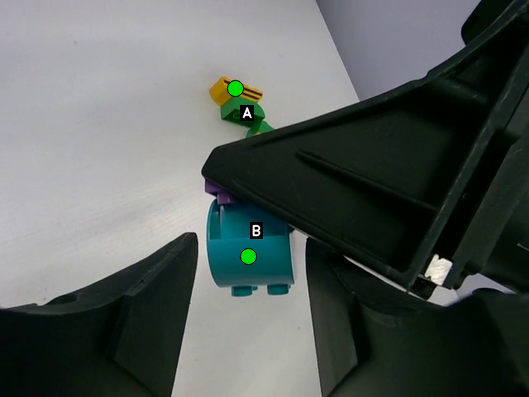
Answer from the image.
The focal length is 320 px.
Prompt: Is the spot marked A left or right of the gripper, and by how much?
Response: left 0.027 metres

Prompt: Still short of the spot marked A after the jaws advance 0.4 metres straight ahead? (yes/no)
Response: no

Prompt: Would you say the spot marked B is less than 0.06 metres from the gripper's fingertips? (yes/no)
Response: yes

